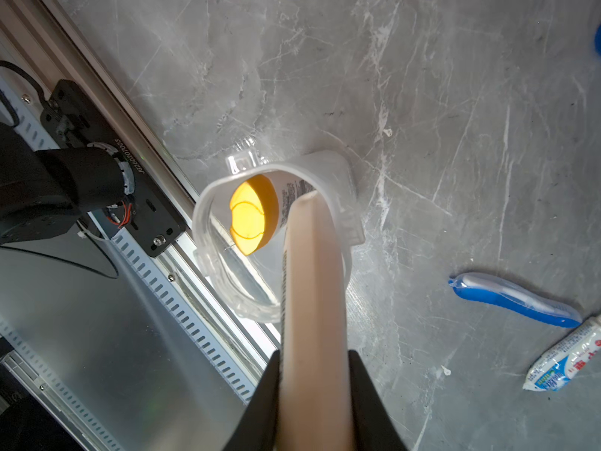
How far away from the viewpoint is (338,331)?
7.7 centimetres

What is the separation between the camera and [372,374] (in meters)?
0.303

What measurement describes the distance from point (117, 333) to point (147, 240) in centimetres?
19.2

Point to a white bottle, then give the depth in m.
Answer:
(314,293), 0.081 m

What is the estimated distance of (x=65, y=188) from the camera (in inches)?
9.77

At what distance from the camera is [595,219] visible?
0.192 metres

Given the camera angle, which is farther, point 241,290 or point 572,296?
point 241,290

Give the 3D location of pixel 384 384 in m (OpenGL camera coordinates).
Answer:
(0.102, -0.178, -0.303)

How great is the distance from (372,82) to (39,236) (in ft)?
1.047

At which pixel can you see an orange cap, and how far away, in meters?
(251, 218), 0.140 meters

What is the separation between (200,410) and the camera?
418 mm

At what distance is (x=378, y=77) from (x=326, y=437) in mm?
226

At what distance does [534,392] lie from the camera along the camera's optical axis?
0.831 ft

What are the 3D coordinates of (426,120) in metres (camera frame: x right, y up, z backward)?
(0.107, 0.083, -0.205)

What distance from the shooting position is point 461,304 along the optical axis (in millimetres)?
246

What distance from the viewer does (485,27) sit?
0.176m

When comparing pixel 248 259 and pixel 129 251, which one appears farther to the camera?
pixel 129 251

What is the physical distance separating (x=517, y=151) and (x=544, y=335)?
0.563ft
